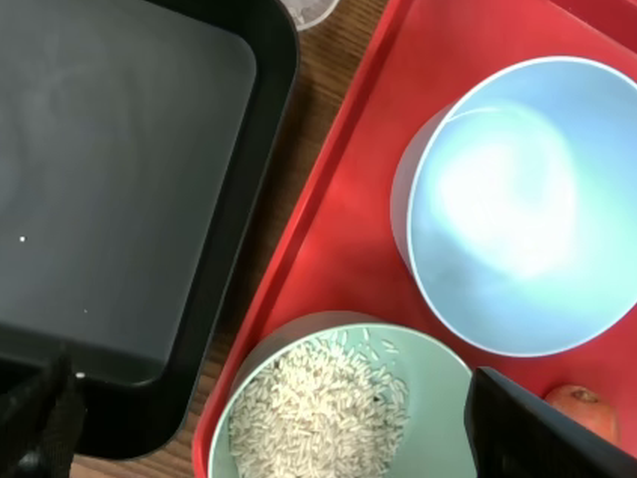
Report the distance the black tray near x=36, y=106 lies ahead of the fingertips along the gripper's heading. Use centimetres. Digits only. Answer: 13.2
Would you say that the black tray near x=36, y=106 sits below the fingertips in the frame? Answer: no
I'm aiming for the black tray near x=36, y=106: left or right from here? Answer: left
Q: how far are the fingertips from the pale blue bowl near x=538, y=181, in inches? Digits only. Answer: 8.0
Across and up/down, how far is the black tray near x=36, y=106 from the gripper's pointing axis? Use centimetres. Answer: 9.8 left, 2.6 up
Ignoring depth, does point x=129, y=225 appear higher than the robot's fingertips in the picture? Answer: yes
